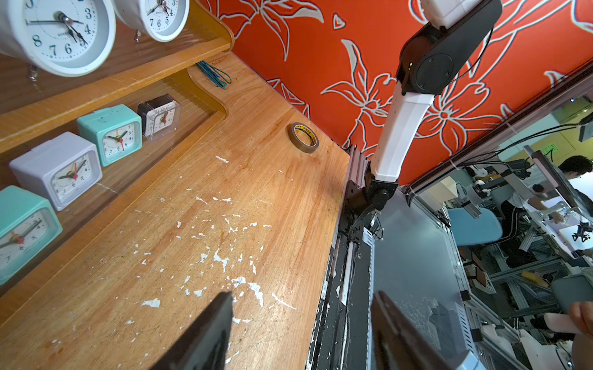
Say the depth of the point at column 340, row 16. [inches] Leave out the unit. 25.0
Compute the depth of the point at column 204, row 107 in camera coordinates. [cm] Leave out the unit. 47.7
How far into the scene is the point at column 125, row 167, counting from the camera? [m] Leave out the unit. 0.328
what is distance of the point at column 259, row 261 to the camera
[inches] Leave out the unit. 14.7
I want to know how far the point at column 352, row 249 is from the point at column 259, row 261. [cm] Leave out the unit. 24.8
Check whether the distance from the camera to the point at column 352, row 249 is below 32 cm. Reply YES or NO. NO.
